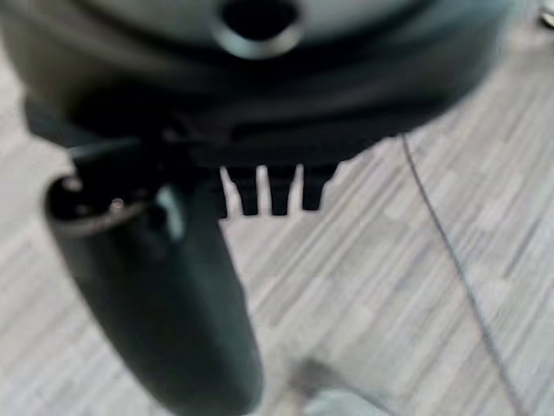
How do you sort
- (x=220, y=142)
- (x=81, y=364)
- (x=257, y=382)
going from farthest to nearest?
(x=81, y=364) → (x=257, y=382) → (x=220, y=142)

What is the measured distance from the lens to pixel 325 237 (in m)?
0.685

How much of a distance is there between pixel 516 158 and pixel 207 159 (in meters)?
0.946

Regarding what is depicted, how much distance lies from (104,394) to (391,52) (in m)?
0.809

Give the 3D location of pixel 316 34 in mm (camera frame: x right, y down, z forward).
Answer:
(7, -30, 43)

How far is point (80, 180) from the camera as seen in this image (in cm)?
6.3

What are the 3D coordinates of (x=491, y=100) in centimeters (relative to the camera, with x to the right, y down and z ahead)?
(65.3, -35.4, 78.3)

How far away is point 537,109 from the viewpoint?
29.69 inches

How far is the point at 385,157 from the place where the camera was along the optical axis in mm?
754

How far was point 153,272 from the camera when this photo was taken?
0.065 m

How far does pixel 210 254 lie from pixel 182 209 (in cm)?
1.6

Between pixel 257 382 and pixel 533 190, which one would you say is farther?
pixel 533 190

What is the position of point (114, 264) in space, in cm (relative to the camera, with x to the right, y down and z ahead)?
(-3.7, 1.1, 6.1)

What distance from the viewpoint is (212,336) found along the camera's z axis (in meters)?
0.077

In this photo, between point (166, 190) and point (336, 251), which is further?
point (336, 251)

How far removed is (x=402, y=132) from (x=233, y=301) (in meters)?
0.068

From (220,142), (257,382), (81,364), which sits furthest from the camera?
(81,364)

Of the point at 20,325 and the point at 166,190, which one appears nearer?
the point at 166,190

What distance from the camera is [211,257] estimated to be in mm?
76

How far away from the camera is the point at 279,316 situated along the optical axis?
61.9cm

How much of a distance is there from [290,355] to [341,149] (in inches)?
24.06

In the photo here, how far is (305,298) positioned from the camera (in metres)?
0.628

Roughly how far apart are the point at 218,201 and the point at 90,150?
0.057 m
